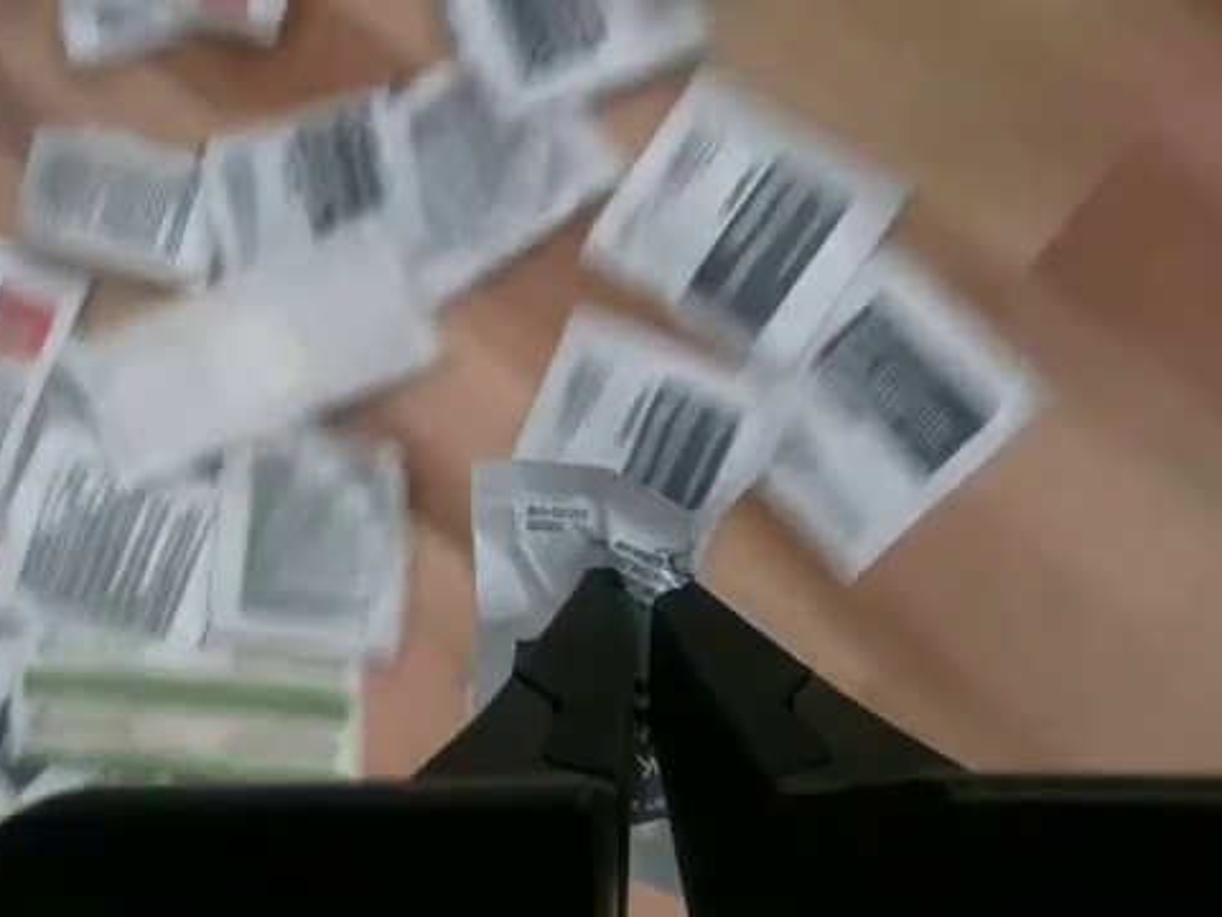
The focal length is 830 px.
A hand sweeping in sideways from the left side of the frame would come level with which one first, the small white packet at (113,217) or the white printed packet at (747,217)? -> the small white packet
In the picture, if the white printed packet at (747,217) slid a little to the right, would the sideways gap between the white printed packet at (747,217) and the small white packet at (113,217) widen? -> yes
